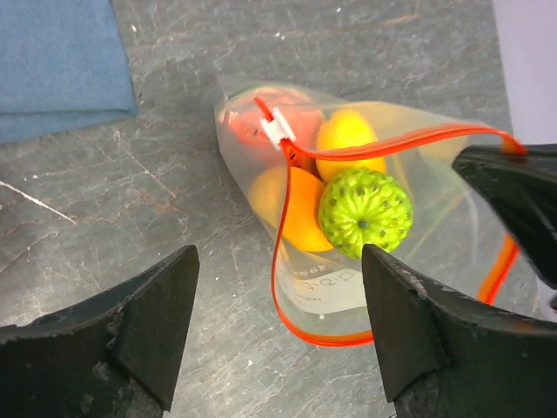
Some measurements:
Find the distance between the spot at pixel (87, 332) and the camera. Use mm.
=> about 66 millimeters
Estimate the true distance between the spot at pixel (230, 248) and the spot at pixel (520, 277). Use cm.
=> about 53.3 centimeters
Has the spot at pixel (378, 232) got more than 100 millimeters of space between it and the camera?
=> yes
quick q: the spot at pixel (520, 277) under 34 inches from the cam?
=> yes
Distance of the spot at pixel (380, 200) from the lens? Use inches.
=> about 10.2 inches
